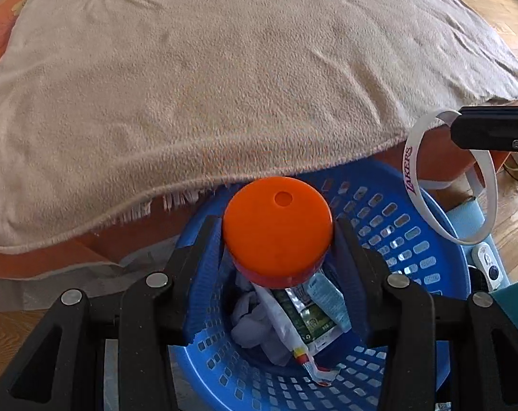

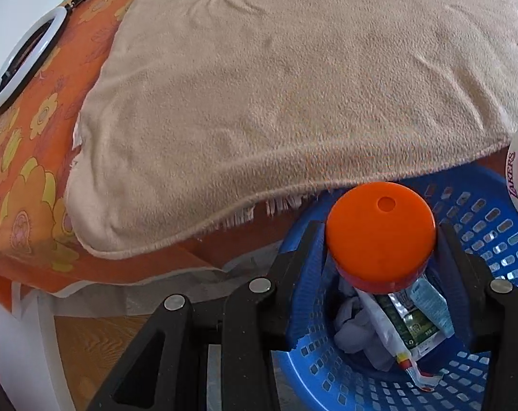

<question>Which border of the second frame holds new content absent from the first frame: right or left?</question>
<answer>Left</answer>
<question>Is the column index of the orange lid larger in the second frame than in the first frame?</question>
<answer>Yes</answer>
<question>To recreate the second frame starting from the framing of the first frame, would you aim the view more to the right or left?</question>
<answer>Left</answer>
